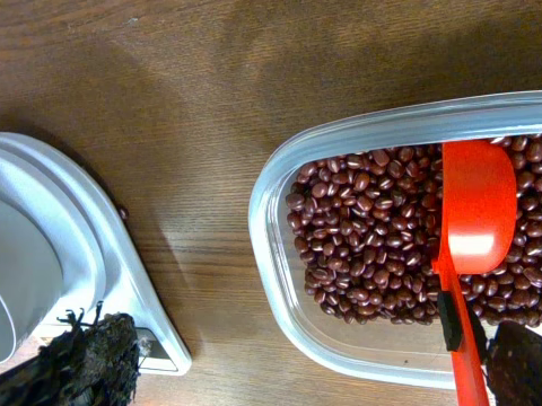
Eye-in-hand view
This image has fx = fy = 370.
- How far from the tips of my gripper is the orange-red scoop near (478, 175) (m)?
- approximately 0.081 m
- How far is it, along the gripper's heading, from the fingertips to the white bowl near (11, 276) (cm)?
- approximately 10.2 cm
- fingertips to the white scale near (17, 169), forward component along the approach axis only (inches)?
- approximately 5.6 in
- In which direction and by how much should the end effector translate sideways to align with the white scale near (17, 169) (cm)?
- left: 18.9 cm
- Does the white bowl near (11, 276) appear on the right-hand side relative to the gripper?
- no
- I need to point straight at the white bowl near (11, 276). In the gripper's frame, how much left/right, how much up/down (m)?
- left: 0.180 m; down: 0.057 m
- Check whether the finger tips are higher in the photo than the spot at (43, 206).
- no
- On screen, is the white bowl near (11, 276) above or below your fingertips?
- above
